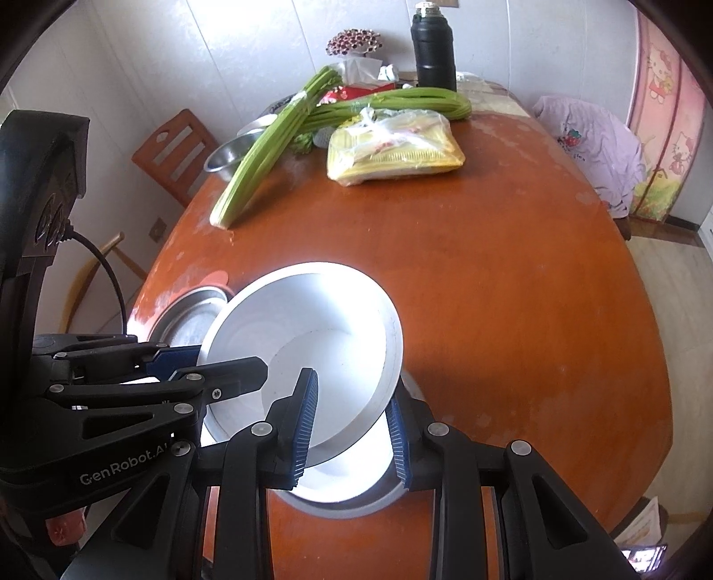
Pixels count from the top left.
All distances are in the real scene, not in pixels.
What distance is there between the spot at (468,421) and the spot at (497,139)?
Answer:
52.4cm.
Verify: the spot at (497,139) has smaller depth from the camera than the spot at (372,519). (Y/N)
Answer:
N.
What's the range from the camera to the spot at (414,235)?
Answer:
33.4cm.
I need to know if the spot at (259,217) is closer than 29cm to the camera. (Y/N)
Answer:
N.
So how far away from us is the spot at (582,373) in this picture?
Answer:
20.4cm.
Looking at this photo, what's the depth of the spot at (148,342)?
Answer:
12.2cm.
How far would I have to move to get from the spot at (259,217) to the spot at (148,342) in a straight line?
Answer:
34.6cm.
